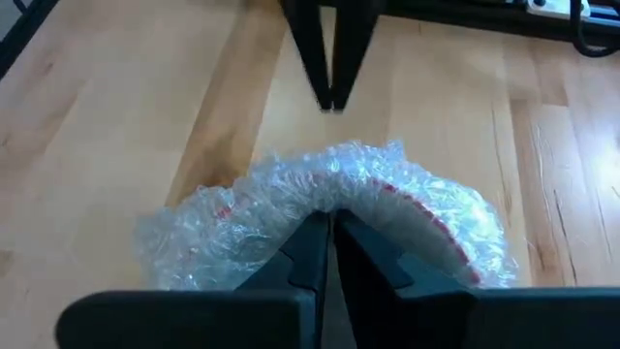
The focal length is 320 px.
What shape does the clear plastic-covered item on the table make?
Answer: It makes a curved arch, like a bent strip.
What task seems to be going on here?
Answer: A robot seems to be handling an item covered in clear plastic on a wooden table.
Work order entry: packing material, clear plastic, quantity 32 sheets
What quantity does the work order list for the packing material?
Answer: 32 sheets
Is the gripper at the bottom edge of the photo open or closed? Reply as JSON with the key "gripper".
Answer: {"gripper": "closed"}
distance from camera to the bubble wrap at (320, 207)? Report lengths in inches.
Answer: 4.2
